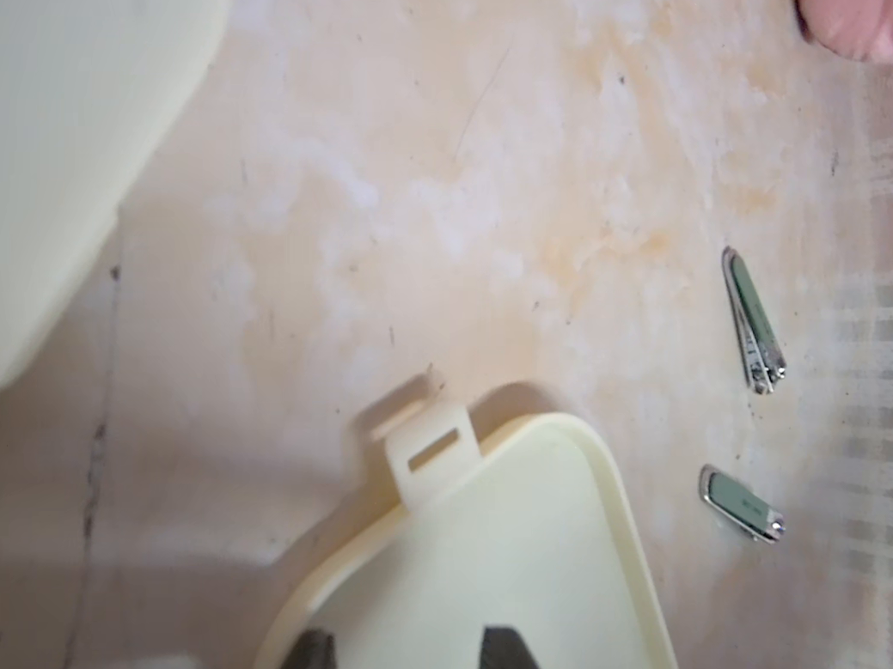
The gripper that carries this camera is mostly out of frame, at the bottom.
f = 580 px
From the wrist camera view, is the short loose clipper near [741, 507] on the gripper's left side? No.
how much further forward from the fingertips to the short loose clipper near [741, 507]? 9.8 cm.
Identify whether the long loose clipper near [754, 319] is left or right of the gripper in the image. Right.
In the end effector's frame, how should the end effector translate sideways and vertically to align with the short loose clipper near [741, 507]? Right by 12.3 cm and down by 5.9 cm.
